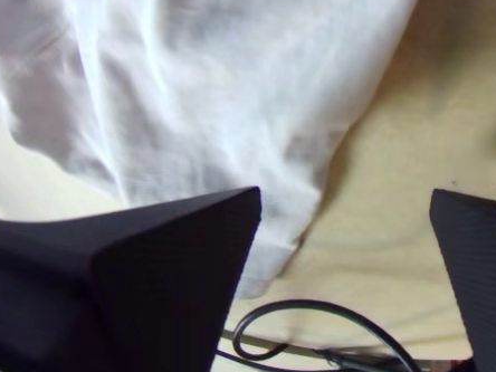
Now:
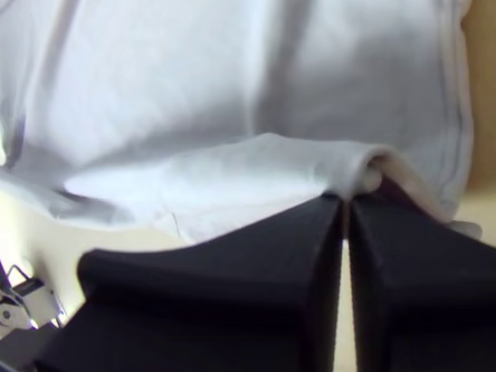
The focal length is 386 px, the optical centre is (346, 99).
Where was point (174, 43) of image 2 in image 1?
out of view
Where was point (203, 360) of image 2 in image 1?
on the gripper
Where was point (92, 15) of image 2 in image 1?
out of view
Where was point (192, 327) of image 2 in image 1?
on the gripper
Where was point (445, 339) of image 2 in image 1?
on the gripper
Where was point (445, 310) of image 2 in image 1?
on the gripper
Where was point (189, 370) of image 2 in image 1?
on the gripper
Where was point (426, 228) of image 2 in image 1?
on the gripper
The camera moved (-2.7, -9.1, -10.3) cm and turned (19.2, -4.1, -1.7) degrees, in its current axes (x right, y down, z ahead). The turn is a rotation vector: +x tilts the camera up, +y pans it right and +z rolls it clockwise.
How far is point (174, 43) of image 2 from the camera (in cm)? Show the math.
Match in image 1: out of view, so can't triangulate
Estimated depth ≈ 24.1 cm
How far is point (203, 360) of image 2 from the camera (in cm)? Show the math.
Match in image 1: it moves with the camera, so can't triangulate
Estimated depth ≈ 3.2 cm
